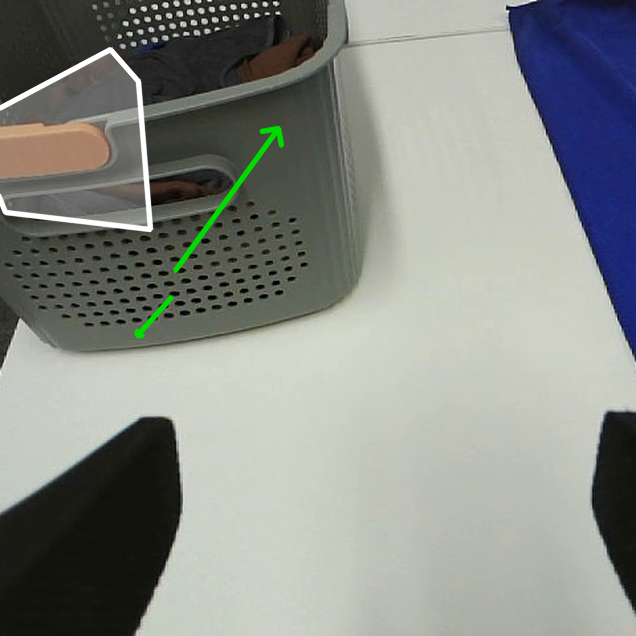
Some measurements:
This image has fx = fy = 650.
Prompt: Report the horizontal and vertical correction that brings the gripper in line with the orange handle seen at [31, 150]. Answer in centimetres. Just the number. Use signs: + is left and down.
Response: (15.9, -2.5)

